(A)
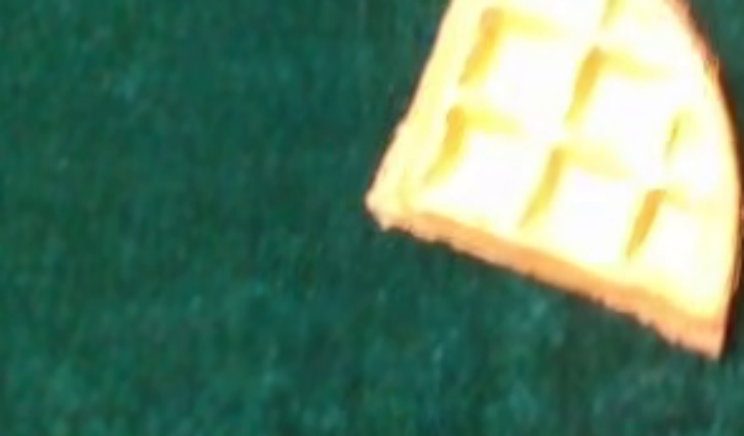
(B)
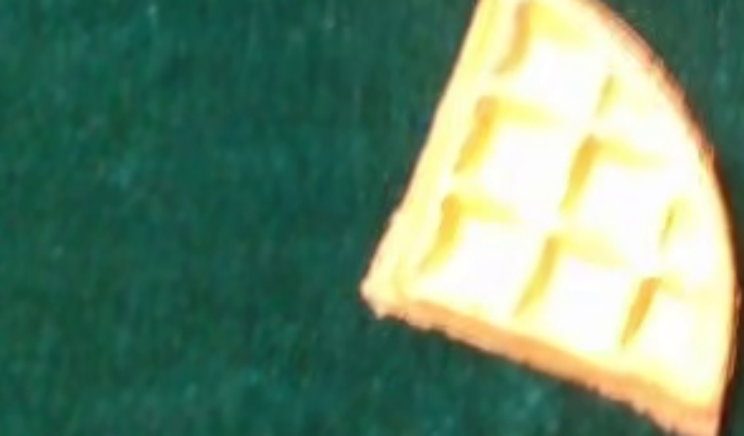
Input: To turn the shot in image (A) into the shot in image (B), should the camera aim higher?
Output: Yes
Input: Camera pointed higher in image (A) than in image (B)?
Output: No
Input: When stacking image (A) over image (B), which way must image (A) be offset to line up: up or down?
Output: Down
